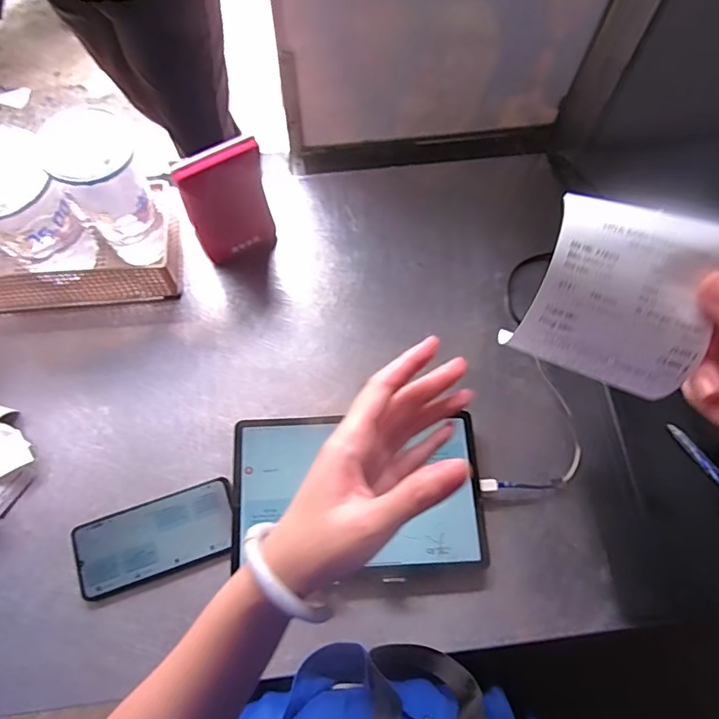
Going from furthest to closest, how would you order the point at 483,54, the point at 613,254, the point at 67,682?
1. the point at 483,54
2. the point at 67,682
3. the point at 613,254

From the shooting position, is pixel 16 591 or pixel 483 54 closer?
pixel 16 591

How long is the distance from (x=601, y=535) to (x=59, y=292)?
2.217 ft

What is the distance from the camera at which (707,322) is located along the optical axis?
0.722ft

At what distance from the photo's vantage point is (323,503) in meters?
0.245

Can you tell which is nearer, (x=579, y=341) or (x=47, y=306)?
(x=579, y=341)

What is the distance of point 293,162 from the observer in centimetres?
76.5

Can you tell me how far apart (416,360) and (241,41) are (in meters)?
1.167

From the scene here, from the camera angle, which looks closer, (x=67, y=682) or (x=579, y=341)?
(x=579, y=341)

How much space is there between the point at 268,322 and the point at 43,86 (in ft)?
6.579

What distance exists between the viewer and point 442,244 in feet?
2.205

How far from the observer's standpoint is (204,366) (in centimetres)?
60.0

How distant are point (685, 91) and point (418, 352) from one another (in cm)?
104.7

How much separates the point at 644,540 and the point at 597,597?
74 mm

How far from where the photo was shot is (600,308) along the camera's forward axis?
22.0 centimetres

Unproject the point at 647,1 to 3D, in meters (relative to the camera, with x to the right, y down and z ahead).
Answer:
(0.305, -0.373, 0.588)

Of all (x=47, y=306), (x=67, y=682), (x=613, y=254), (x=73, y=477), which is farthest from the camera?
(x=47, y=306)

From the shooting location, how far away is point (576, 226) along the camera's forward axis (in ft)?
0.720

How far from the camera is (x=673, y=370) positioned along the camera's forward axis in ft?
0.741

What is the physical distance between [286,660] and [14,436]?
1.222 feet

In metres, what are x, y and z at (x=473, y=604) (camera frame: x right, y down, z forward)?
(0.114, 0.247, 0.482)

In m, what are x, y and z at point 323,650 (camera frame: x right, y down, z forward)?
(-0.034, 0.278, 0.451)

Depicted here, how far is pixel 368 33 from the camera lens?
65.4 cm
